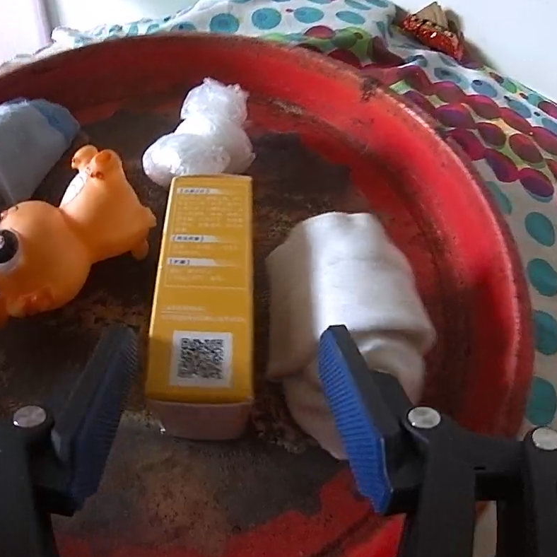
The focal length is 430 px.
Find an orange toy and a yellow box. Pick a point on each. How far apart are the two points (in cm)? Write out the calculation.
Orange toy: pixel (42, 250), depth ≈ 15.2 cm
Yellow box: pixel (199, 339), depth ≈ 12.1 cm
Difference in the image plane ≈ 6.5 cm
Depth difference = 15.2 − 12.1 = 3.1 cm
Total distance = √(difference in the image plane² + depth difference²) = √(6.5² + 3.1²) = 7.2 cm
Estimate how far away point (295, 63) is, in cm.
25.6
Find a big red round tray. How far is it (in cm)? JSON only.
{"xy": [251, 540], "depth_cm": 12.1}
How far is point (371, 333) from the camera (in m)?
0.126
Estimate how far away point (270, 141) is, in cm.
25.5
